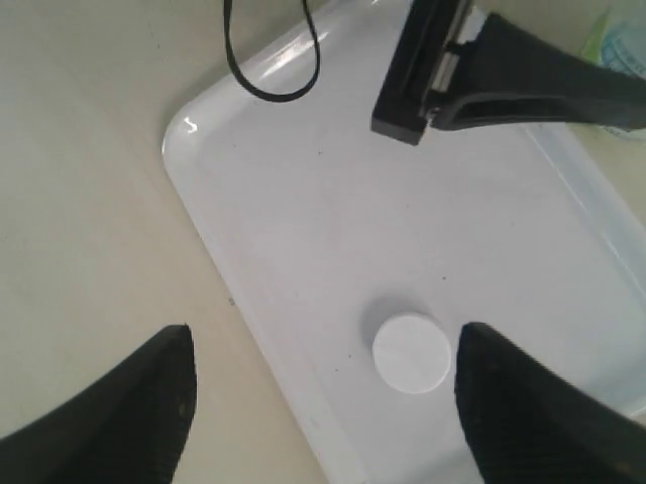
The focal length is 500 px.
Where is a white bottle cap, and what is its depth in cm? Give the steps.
Location: (413, 353)
Opposite edges: (382, 324), (440, 383)
Size in pixels = sqrt((440 - 382)^2 + (383 - 324)^2) = 83 px
Real size ≈ 4.3 cm
Depth = focal length * real size / size in pixels = 500 * 4.3 / 83 = 25.9 cm
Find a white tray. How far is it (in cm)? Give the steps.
Location: (304, 202)
Opposite edges: (250, 329), (586, 154)
Size in pixels = sqrt((586 - 250)^2 + (329 - 154)^2) = 379 px
Real size ≈ 21.2 cm
Depth = focal length * real size / size in pixels = 500 * 21.2 / 379 = 28.0 cm
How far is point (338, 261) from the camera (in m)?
0.292
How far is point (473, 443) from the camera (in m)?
0.109
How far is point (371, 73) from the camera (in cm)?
30.2
